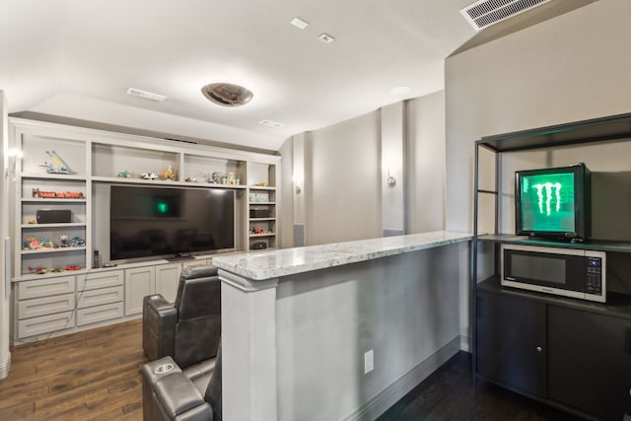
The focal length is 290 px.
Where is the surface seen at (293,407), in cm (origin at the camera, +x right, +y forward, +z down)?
(-10, 132, 90)

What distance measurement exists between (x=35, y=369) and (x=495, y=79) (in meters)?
4.86

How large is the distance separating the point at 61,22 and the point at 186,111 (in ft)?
6.59

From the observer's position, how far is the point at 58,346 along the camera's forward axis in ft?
10.2

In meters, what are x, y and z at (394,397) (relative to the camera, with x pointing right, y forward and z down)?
(0.51, 1.85, 1.20)

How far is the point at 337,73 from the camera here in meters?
3.11

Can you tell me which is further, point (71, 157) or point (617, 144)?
point (71, 157)

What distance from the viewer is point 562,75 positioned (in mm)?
2156

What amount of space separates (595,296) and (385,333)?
3.95ft

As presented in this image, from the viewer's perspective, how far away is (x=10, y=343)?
3.14 metres

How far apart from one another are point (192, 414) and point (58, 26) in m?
2.80

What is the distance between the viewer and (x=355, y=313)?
1.61 metres

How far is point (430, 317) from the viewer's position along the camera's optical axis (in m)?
2.22

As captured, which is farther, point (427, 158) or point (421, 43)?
point (427, 158)

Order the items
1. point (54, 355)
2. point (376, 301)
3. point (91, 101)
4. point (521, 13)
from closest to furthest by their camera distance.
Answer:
point (376, 301)
point (521, 13)
point (54, 355)
point (91, 101)

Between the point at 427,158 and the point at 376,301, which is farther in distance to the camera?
the point at 427,158

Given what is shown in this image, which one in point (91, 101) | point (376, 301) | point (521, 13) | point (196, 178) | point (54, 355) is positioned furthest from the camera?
point (196, 178)

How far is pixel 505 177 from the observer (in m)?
2.42

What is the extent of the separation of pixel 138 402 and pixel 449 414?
2.18 meters

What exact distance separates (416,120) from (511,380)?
9.75 ft

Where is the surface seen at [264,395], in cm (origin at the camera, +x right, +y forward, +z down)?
(-20, 114, 73)

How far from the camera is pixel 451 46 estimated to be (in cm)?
259

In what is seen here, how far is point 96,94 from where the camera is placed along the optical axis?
11.4 feet
